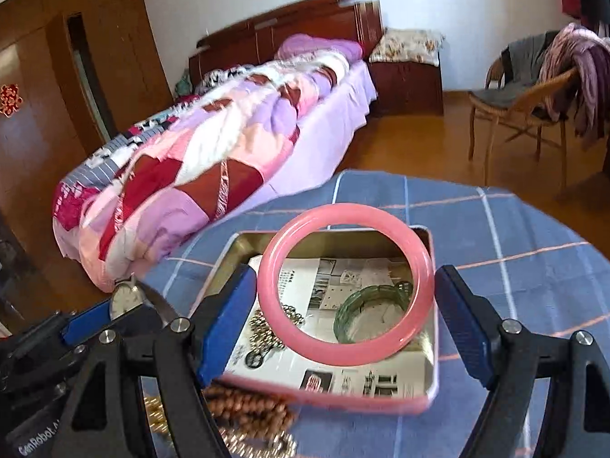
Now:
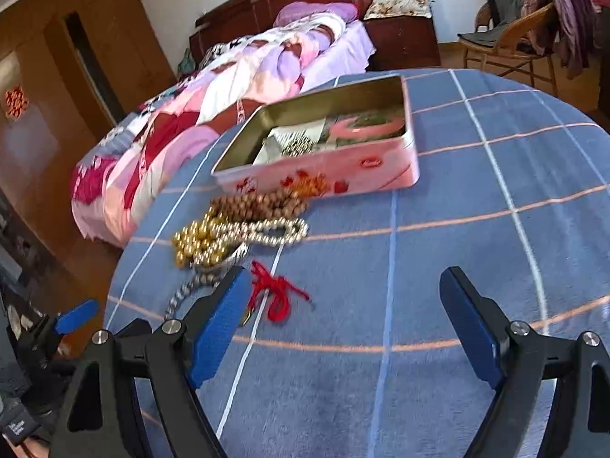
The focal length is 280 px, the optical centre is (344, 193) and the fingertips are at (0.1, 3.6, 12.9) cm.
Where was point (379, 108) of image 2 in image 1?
[390, 257]
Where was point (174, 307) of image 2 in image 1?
out of view
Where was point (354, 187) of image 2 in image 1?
[354, 409]
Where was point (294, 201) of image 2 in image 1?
[280, 416]
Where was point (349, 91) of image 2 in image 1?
[353, 236]
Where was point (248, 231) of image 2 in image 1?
[225, 434]
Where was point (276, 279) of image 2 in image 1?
out of view
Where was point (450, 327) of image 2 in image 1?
out of view
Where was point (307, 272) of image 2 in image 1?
out of view
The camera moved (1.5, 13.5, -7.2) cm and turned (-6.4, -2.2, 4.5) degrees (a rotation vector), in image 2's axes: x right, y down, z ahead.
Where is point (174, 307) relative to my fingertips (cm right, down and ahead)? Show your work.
In image 1: out of view, so can't triangulate
Estimated depth ~ 19.5 cm
Right of the camera ~ -14.8 cm
Down from the camera ~ 10.0 cm
Offset = (right, down, depth) - fingertips = (-14.8, 10.0, 19.5) - (0.1, 3.6, 12.9) = (-14.9, 6.4, 6.6) cm
Between the fingers? no
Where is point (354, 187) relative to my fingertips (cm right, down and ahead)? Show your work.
In image 1: (354, 409)
Lens distortion: too large to triangulate
Estimated depth ~ 23.6 cm
Right of the camera = (x - centre x) * depth / focal length = (354 - 344) * 23.6 / 280 = 0.8 cm
Down from the camera = (y - centre y) * depth / focal length = (187 - 193) * 23.6 / 280 = -0.5 cm
Offset = (right, down, depth) - fingertips = (0.8, -0.5, 23.6) - (0.1, 3.6, 12.9) = (0.7, -4.1, 10.7) cm
Between the fingers? no
